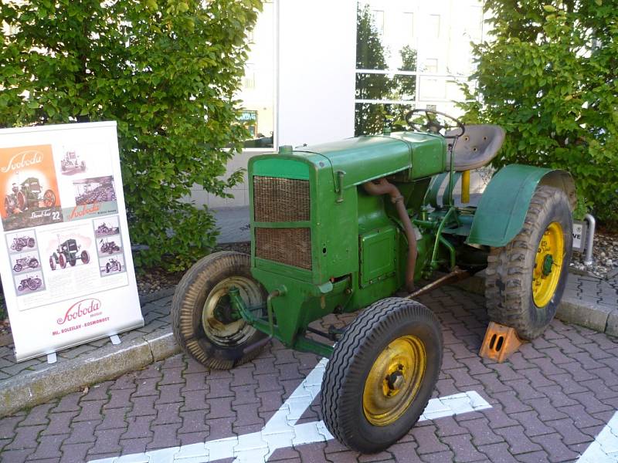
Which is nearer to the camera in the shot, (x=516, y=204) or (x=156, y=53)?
(x=516, y=204)

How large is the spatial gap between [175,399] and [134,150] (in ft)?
6.87

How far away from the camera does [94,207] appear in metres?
3.83

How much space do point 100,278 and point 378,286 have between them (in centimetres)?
197

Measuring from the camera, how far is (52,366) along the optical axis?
3.43 meters

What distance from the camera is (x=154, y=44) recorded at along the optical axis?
425 cm

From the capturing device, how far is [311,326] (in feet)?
14.5

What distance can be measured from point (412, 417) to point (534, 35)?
437 centimetres

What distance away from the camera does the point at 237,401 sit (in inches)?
131

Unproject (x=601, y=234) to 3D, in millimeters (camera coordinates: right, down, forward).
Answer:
(3332, 40, 6195)

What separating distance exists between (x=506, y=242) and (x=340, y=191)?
1.23m

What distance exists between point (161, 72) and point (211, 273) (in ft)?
5.67

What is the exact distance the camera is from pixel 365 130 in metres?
9.33

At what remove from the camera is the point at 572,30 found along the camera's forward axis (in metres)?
4.95

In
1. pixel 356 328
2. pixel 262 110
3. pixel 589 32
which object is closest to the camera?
pixel 356 328

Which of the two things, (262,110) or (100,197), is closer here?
(100,197)

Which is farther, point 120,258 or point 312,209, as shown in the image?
point 120,258

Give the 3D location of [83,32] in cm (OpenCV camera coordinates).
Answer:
(-176, -155, 424)

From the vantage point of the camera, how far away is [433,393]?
3.37m

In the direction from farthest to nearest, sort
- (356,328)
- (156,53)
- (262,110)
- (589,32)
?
(262,110), (589,32), (156,53), (356,328)

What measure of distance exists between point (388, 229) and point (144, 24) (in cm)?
257

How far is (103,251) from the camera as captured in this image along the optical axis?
3.87 meters

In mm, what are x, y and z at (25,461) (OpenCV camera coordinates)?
(-1459, 1181, 2795)
